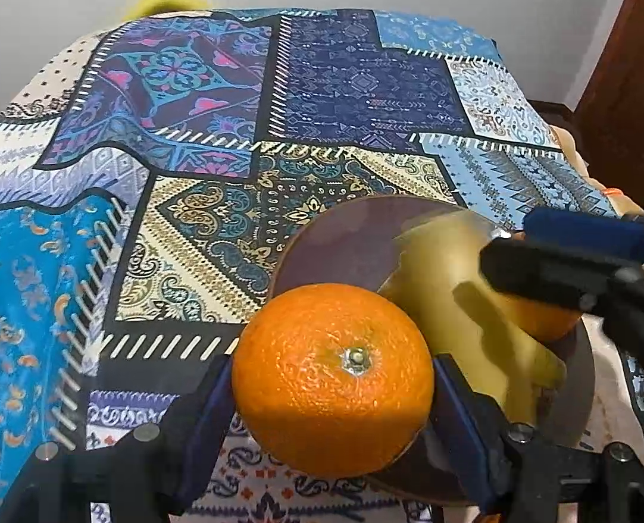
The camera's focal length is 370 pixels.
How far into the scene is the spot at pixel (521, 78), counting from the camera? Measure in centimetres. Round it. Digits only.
149
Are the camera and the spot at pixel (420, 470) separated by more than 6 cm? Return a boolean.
true
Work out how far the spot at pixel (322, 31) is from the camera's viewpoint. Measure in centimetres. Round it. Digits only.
41
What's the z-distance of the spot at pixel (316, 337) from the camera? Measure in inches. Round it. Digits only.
4
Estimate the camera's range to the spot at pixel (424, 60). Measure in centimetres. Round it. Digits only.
39
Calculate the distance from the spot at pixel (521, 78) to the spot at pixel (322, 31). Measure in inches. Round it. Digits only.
64
